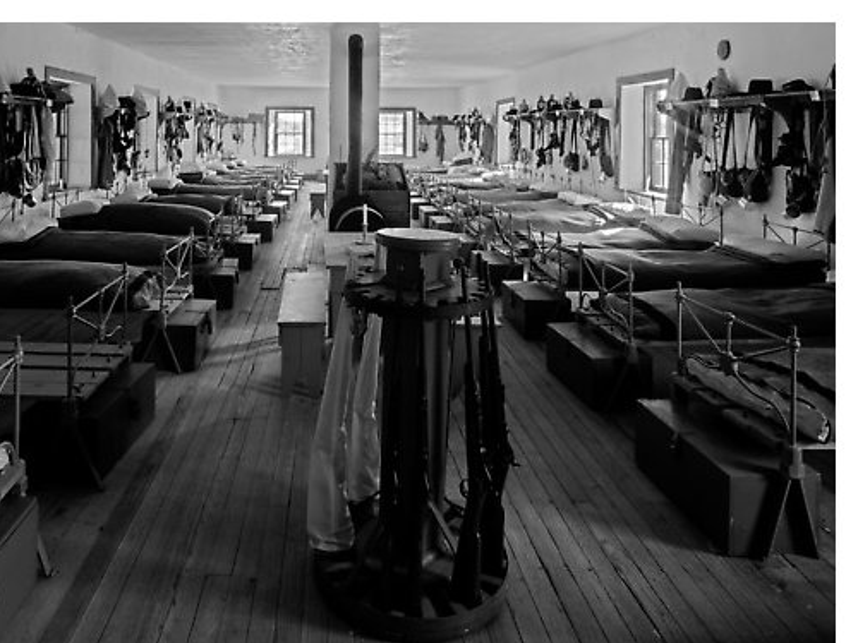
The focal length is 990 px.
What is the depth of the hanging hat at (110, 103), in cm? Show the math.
Opposite edges: (107, 84), (110, 116)
Physical span: about 36.2 cm
Apparent span = sqrt((110 - 107)^2 + (116 - 84)^2) = 32 px
Depth = focal length * physical span / apparent span = 990 * 36.2 / 32 = 1119.9 cm
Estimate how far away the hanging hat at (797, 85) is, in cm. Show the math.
Opposite edges: (781, 88), (812, 86)
Physical span: about 21.1 cm
Apparent span = sqrt((812 - 781)^2 + (88 - 86)^2) = 31 px
Depth = focal length * physical span / apparent span = 990 * 21.1 / 31 = 673.8 cm
